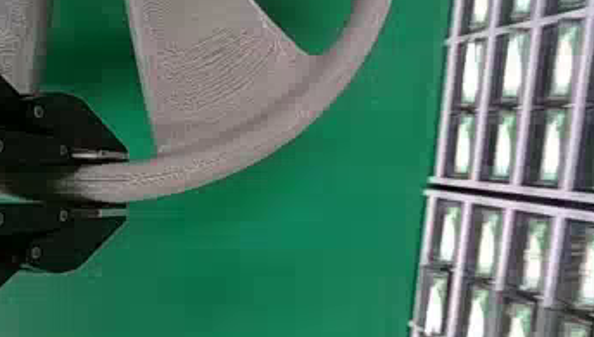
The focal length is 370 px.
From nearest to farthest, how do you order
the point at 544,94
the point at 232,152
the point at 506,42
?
the point at 232,152
the point at 544,94
the point at 506,42

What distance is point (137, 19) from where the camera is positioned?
0.140m

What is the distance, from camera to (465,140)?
41.6 cm

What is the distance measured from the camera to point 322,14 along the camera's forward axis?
0.346m

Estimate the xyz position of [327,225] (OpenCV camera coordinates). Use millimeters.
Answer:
(30, 57, 375)

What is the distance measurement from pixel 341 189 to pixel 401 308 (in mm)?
177

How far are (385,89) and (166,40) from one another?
291 millimetres

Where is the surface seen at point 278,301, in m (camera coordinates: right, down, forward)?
(-0.018, 0.133, 0.366)

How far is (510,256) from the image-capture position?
36.5 cm

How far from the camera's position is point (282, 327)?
14.66 inches

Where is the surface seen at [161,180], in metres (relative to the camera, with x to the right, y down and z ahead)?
(-0.048, 0.004, 0.130)

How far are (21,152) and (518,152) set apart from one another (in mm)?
399

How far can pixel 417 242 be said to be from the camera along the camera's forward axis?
1.460 feet

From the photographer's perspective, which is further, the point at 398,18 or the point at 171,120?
the point at 398,18

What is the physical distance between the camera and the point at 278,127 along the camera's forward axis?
148mm

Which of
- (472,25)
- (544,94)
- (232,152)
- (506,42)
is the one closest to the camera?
(232,152)

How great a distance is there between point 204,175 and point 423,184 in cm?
35.7

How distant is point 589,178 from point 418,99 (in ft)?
0.568

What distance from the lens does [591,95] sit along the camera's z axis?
0.332m

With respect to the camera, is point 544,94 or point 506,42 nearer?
point 544,94

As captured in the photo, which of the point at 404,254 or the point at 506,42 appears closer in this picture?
the point at 506,42

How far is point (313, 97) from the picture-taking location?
6.10 inches

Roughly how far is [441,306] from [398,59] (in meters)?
0.273
